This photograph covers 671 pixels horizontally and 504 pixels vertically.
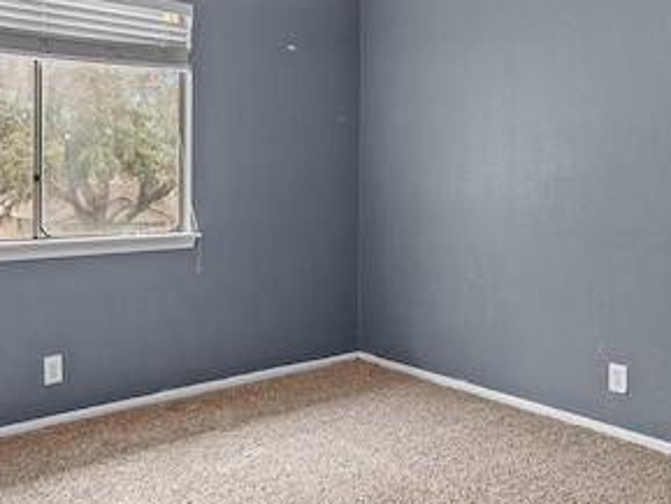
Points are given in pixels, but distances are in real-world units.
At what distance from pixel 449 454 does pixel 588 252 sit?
110cm

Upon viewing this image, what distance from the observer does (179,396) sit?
3789 mm

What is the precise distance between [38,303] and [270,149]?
1.46m

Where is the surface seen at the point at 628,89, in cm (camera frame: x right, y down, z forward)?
(125, -70, 322)

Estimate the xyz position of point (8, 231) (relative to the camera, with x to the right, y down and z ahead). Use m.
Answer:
(-1.44, -0.10, 3.24)

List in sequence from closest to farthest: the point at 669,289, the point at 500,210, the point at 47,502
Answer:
the point at 47,502
the point at 669,289
the point at 500,210

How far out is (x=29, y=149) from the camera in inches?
128

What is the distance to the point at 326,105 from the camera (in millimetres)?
4301

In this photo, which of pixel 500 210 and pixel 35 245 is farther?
pixel 500 210

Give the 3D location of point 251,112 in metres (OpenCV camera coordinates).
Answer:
(-0.45, -0.75, 3.96)

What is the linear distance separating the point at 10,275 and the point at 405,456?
1.81 m

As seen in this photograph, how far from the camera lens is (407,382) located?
4138 mm

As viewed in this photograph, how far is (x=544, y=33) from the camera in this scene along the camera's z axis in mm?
3504

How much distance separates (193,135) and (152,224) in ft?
1.62

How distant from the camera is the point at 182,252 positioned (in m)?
3.75

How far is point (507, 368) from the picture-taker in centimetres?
382

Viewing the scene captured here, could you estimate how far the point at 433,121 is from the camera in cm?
405

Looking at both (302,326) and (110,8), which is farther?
(302,326)

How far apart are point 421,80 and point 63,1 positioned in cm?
192

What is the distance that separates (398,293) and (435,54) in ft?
4.46

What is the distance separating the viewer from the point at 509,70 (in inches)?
145

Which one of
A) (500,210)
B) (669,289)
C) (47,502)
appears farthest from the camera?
(500,210)

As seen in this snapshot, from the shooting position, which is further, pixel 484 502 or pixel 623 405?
pixel 623 405
